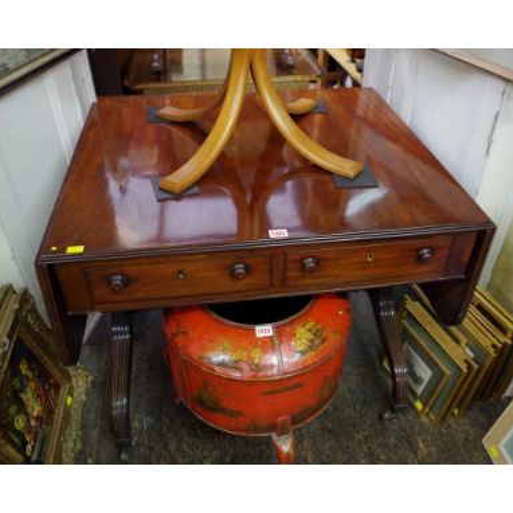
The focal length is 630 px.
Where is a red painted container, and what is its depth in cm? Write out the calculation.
Pixel: (258, 360)
Opposite edges: (172, 372), (345, 347)
Size in the image = sqrt((345 - 172)^2 + (372 - 347)^2) = 175 px
Real size ≈ 39.8 cm
Distance from the camera = focal length * real size / size in the image = 630 * 39.8 / 175 = 143.3 cm
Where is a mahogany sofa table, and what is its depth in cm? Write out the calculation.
Pixel: (242, 214)
Opposite edges: (44, 234), (480, 210)
Size in the image = sqrt((480 - 44)^2 + (234 - 210)^2) = 437 px
Real size ≈ 92.6 cm
Distance from the camera = focal length * real size / size in the image = 630 * 92.6 / 437 = 133.5 cm
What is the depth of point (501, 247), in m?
1.689
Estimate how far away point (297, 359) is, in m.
1.388
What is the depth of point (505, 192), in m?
1.596
